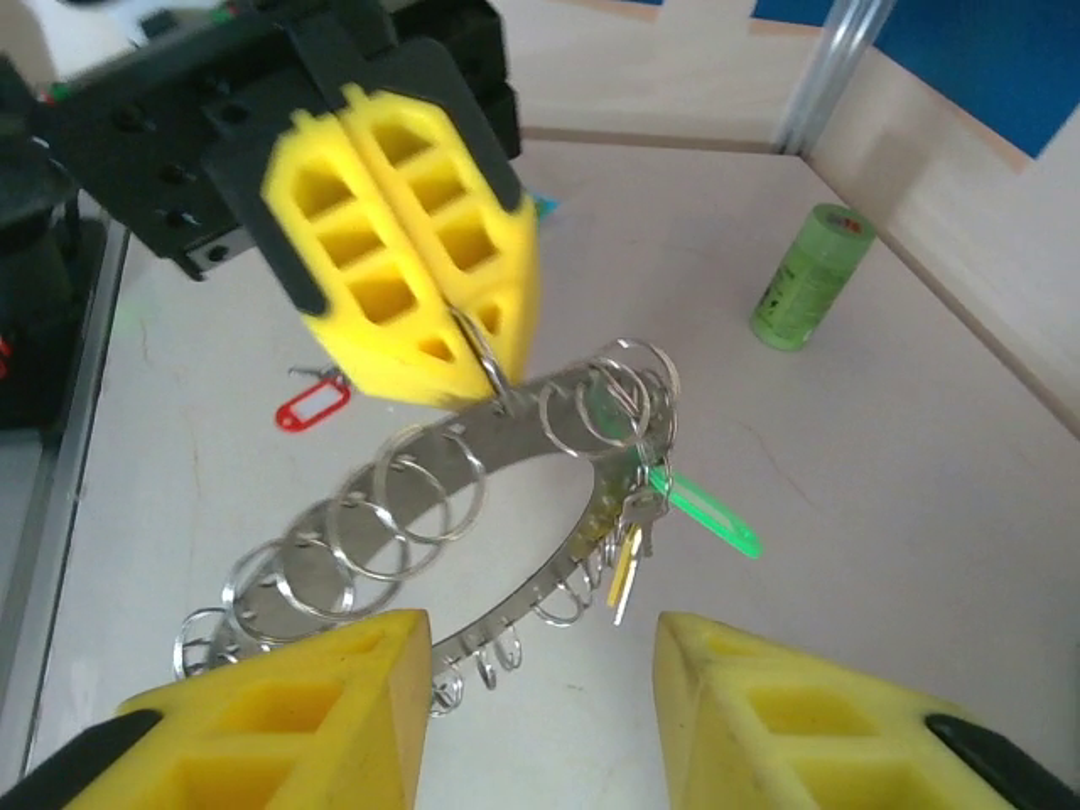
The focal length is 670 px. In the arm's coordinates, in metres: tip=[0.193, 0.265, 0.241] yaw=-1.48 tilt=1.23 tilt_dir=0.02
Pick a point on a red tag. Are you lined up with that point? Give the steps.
Red tag: pixel (328, 395)
Spot straight below the gripper: below the picture
Offset right in the picture ≈ -0.089 m
Offset up in the picture ≈ 0.245 m
Picture right, in the arm's axes = (cos(yaw), sin(yaw)) = (cos(-1.48), sin(-1.48)) = (0.091, -0.996)
Picture up, in the arm's axes = (-sin(yaw), cos(yaw)) = (0.996, 0.091)
Move = offset right × picture right + offset up × picture up = -0.089 × (0.091, -0.996) + 0.245 × (0.996, 0.091) = (0.236, 0.111) m
Target = tip + move = (0.193, 0.265) + (0.236, 0.111) = (0.429, 0.376) m
Length of the move = √(0.236² + 0.111²) = 0.261 m
Lined up (within 0.02 m)? 0.261 ≥ 0.02, so no
